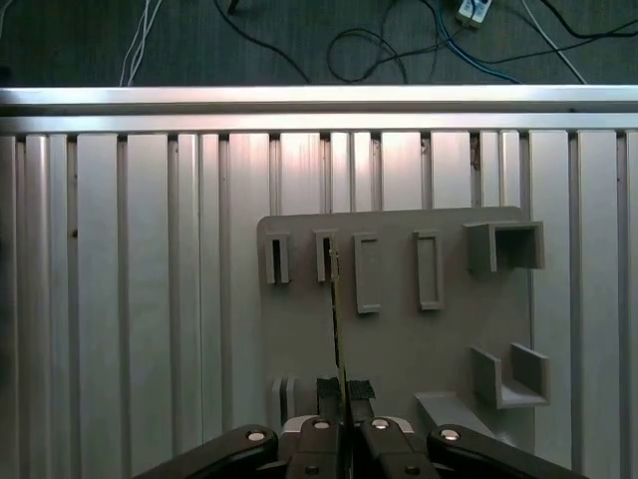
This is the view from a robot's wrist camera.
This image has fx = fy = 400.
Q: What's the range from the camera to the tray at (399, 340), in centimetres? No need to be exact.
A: 30 cm
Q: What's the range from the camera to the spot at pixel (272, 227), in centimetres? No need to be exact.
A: 30 cm
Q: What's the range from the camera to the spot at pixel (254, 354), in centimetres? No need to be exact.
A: 31 cm
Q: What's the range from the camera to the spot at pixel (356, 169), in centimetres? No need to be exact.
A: 31 cm
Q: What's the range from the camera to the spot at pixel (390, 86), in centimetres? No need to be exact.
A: 31 cm
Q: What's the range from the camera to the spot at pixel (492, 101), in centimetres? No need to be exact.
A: 31 cm
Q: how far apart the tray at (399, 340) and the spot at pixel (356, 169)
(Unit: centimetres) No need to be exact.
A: 14 cm
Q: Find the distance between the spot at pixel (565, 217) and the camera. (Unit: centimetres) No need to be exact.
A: 31 cm
